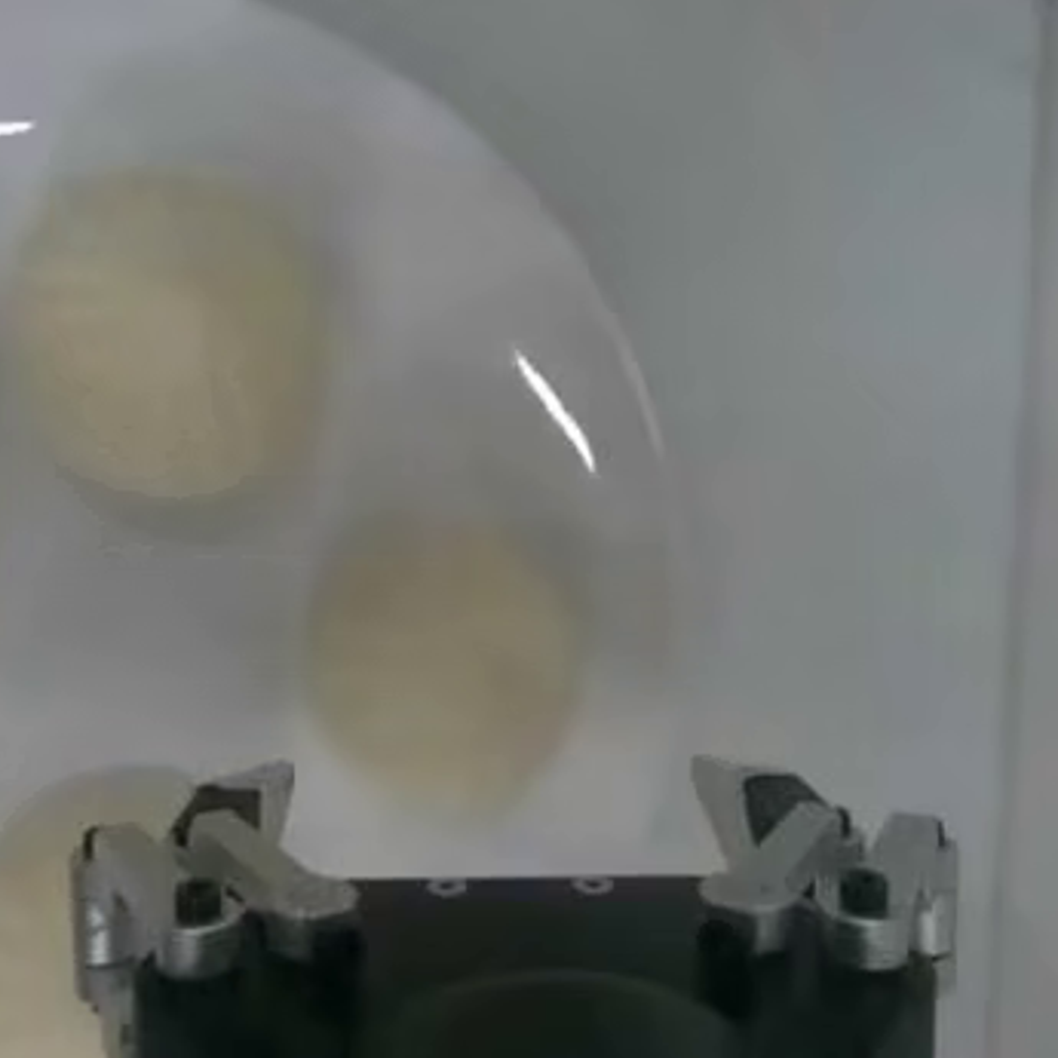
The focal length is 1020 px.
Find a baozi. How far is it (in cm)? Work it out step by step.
Position in the image: (443, 651)
Edge pixels: (417, 809), (469, 519)
Span in pixels = sqrt((469 - 417)^2 + (809 - 519)^2) = 295 px
Real span: about 8.7 cm
Distance = focal length * real span / span in pixels = 1020 * 8.7 / 295 = 30.1 cm
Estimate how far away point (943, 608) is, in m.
0.387
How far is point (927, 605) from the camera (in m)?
0.383
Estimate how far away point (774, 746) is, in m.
0.355
